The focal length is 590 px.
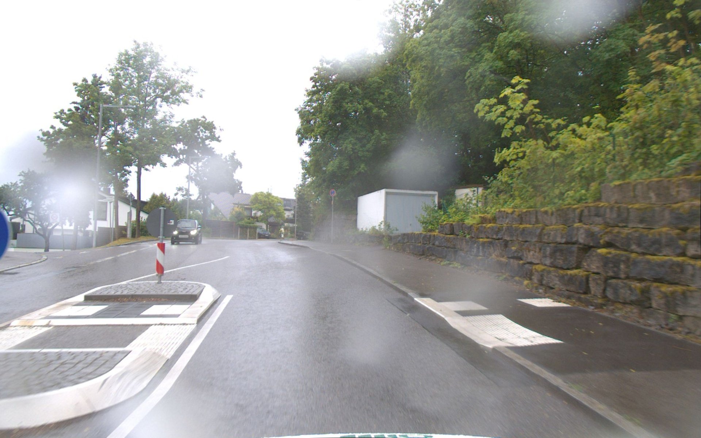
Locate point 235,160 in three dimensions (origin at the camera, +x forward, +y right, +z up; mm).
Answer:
(67948, -13908, 6010)

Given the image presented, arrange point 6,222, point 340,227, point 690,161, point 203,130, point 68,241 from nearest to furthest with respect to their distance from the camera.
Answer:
point 6,222
point 68,241
point 690,161
point 340,227
point 203,130

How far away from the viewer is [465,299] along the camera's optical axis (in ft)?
32.6

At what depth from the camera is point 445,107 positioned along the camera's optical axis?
26.5 meters

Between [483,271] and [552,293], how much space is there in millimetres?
3577

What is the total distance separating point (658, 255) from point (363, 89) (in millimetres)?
31783

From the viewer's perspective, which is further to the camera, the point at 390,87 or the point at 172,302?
the point at 390,87

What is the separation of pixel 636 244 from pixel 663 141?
1951mm

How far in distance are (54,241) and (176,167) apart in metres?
7.01

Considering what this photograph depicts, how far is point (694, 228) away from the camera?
7.67 m

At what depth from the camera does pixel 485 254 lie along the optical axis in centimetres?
1477

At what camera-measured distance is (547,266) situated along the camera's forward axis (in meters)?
11.3

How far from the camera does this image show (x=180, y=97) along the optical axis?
48162 mm

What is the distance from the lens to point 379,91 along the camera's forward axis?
37812 mm

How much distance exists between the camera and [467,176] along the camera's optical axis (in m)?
40.0

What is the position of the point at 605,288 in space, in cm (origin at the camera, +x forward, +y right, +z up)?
(930, 394, -109)

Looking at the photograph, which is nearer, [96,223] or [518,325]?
[96,223]

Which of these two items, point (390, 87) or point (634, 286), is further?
point (390, 87)

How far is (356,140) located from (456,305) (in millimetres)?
27600

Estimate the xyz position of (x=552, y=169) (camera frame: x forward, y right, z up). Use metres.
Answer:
(13.63, 4.54, 1.00)

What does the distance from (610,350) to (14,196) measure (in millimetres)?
5712

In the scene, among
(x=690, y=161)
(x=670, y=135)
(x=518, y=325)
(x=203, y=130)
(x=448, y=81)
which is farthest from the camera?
(x=203, y=130)

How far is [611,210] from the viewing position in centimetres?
973
